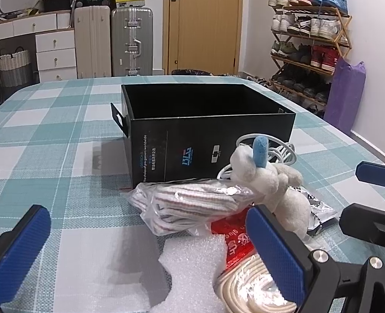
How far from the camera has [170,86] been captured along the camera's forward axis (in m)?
0.286

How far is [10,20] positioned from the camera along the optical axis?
3.927 ft

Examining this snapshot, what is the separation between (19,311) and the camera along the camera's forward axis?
9.2cm

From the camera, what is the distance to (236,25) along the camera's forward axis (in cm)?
235.3

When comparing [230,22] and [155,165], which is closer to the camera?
[155,165]

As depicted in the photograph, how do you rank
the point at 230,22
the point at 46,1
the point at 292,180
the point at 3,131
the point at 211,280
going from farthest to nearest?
the point at 230,22
the point at 46,1
the point at 3,131
the point at 292,180
the point at 211,280

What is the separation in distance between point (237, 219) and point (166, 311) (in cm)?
8.9

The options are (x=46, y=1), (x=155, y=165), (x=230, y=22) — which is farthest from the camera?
(x=230, y=22)

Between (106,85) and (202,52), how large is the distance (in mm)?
2147

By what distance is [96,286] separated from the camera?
127mm

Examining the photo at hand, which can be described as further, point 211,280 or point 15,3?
point 15,3

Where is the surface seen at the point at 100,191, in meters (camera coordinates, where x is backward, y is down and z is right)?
(-0.208, 0.034, -0.086)

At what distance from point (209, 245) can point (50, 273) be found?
0.358ft

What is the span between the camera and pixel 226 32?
7.743 ft

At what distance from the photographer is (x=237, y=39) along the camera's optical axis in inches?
96.34

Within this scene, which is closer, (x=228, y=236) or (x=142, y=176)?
(x=228, y=236)

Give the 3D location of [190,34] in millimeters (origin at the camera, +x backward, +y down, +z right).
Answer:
(-2250, -1283, 12)

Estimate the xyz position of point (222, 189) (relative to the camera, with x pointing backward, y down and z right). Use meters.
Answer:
(-0.134, 0.019, 0.017)

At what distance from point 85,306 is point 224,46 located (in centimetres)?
272.7

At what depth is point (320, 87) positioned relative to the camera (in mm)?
1432

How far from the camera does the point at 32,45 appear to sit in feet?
5.218

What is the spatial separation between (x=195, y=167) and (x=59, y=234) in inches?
5.33

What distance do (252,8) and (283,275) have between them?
9.106ft
